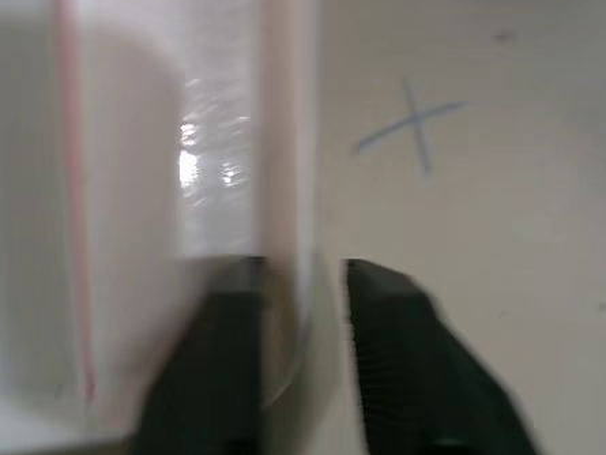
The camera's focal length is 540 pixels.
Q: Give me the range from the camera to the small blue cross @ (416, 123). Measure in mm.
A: 117
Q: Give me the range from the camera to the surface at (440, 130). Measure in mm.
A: 119
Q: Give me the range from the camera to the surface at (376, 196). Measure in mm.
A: 110
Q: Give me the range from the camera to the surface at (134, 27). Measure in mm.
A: 105
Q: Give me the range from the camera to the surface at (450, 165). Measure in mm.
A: 117
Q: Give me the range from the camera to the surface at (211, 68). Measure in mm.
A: 109
